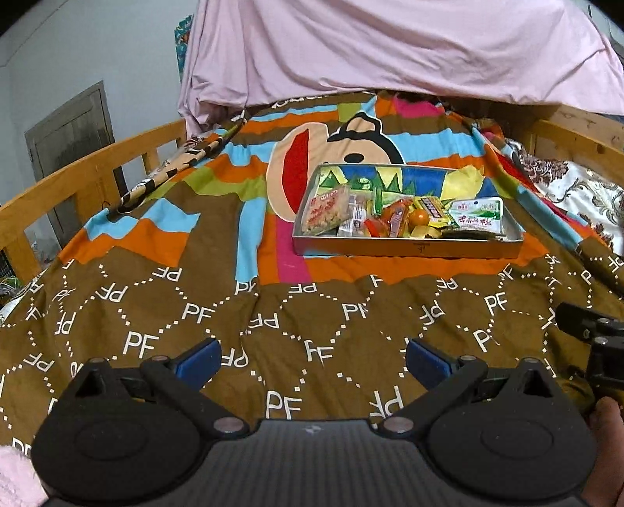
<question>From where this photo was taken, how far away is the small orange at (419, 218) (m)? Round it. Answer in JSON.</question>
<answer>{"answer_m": 0.42}</answer>
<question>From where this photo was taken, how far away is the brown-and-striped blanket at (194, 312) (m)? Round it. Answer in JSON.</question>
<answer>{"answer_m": 0.29}</answer>
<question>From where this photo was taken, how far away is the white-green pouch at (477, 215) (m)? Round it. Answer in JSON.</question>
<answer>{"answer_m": 0.43}</answer>
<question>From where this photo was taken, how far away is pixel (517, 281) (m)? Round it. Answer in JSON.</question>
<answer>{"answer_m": 0.32}</answer>
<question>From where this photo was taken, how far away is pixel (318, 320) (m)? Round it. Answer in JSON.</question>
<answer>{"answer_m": 0.29}</answer>
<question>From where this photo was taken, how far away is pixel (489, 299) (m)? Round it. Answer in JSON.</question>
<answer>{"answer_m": 0.30}</answer>
